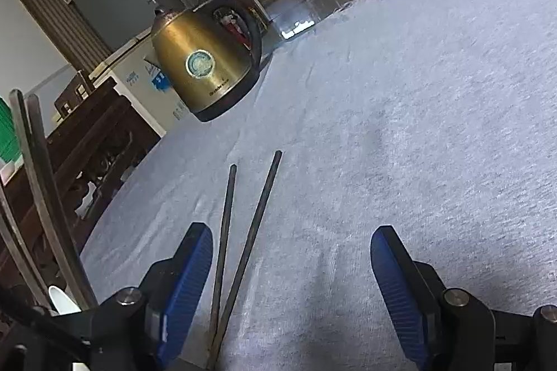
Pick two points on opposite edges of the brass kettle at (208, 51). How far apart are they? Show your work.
Physical size ≈ 20.3 cm
Opposite edges: (168, 78), (256, 21)
Size in the image = √((256 - 168)² + (78 - 21)²) = 105 px
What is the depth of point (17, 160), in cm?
72.2
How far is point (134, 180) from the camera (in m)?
0.66
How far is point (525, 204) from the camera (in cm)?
16.5
